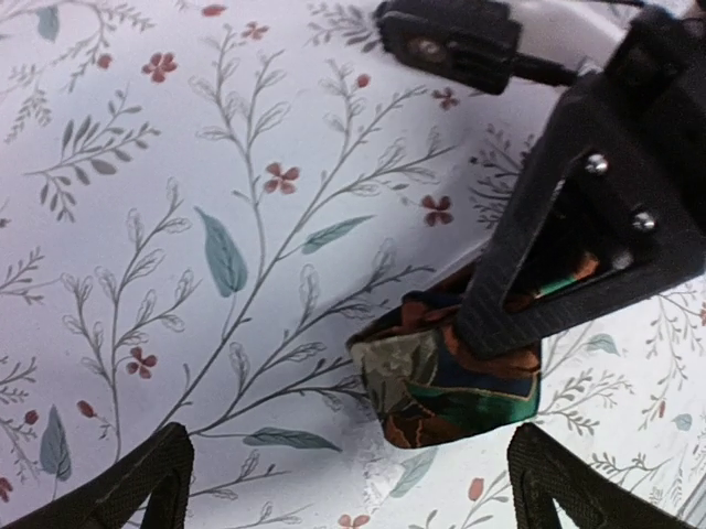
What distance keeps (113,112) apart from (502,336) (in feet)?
0.560

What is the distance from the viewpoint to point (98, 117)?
0.129 metres

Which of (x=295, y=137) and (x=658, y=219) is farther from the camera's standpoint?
(x=295, y=137)

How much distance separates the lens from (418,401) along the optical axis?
103 mm

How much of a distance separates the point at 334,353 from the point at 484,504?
97 millimetres

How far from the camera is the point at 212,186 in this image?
134 millimetres

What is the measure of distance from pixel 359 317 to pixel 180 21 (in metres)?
0.158

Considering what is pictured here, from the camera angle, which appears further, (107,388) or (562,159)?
(107,388)

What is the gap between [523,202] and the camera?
95mm

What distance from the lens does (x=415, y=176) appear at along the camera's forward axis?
0.148 metres

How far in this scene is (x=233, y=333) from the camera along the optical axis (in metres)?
0.128

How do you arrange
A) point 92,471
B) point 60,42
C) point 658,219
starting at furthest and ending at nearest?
point 60,42 → point 92,471 → point 658,219

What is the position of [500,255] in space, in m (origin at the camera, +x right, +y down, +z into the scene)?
(0.042, -0.001, 0.099)

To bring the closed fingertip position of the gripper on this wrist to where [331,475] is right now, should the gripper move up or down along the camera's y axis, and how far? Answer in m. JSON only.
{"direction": "down", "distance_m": 0.030}

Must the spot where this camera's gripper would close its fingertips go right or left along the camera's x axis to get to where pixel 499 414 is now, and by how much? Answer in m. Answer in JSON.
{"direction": "right", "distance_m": 0.043}

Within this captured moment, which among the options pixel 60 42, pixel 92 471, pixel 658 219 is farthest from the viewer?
pixel 60 42

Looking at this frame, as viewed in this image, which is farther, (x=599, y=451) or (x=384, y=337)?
(x=599, y=451)

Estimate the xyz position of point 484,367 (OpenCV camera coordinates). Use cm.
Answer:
(3.9, 3.1, 10.2)

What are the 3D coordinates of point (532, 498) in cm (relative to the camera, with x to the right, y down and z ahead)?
(4.9, 6.4, 7.8)

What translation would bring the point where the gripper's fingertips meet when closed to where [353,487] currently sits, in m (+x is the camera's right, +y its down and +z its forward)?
(0.001, 0.036, 0.033)

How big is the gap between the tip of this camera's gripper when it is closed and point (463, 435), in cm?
3.4

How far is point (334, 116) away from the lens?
146 millimetres

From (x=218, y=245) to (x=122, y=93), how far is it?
85 mm

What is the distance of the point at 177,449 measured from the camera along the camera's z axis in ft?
0.285

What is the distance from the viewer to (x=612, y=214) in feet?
0.300

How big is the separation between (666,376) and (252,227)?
23.8 cm

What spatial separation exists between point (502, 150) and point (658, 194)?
0.087 metres
